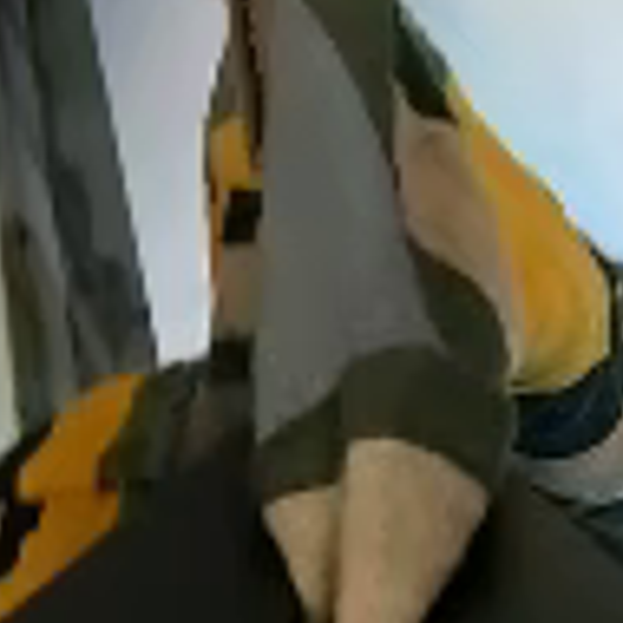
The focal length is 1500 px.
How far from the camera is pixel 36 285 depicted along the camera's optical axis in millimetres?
693

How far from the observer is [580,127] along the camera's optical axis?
648 mm

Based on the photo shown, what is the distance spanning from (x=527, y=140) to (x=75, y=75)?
0.266 m

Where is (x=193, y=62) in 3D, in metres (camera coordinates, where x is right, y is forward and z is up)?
(-0.061, 0.772, 0.129)

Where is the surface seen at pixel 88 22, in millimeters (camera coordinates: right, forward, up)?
(-123, 826, 160)

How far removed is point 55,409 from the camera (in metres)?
0.633

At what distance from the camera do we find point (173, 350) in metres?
0.639

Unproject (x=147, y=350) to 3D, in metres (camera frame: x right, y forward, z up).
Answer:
(-0.070, 0.644, -0.017)

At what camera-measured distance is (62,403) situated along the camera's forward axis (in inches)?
25.01

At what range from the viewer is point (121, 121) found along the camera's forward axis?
2.486ft

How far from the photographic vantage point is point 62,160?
75.1 cm

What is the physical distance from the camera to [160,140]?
2.416ft

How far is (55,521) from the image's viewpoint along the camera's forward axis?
55.4cm
